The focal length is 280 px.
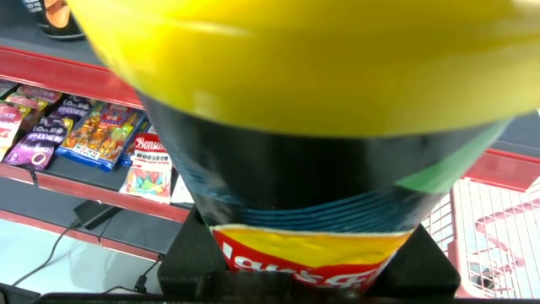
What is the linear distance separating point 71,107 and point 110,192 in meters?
0.308

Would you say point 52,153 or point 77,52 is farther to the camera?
point 52,153

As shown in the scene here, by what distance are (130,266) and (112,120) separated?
22.67 inches

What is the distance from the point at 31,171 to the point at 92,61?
55.9 cm

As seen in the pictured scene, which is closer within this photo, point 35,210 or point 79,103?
point 79,103

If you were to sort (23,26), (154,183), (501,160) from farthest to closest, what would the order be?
(154,183)
(23,26)
(501,160)

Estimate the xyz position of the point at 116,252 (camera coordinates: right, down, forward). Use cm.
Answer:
(-57.1, 37.1, 103.5)

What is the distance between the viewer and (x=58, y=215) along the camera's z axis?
3.305 ft

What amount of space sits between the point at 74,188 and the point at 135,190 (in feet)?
0.556

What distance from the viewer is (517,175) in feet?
0.910

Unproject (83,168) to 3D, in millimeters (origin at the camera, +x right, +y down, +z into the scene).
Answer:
(-462, 40, 693)

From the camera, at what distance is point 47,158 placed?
69.7cm

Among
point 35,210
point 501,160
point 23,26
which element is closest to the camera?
point 501,160

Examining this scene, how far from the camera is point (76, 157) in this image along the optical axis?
69.1cm

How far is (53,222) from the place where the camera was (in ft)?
3.274

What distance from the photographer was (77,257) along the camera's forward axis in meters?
1.032

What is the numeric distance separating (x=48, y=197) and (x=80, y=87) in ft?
3.165

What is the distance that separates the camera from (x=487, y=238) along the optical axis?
43.8cm

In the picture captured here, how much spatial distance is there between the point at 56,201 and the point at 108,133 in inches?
21.08

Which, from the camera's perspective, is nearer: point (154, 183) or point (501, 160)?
point (501, 160)

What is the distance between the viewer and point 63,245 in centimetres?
105.0

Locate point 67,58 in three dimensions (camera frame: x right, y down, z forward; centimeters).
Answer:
(-22.7, -10.6, 31.2)

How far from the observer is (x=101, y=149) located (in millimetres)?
696
